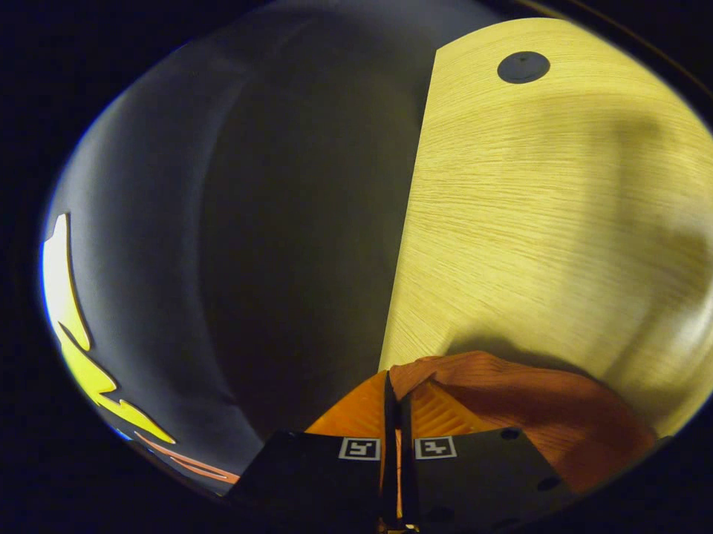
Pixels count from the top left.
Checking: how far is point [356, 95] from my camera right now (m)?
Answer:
0.211 metres.
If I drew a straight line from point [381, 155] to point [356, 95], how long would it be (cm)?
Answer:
9.5 centimetres.
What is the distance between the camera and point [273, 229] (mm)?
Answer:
219 millimetres.
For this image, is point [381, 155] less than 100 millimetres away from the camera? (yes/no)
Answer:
No.
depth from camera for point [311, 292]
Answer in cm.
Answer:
25.8 centimetres.
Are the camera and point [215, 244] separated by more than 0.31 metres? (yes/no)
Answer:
No.
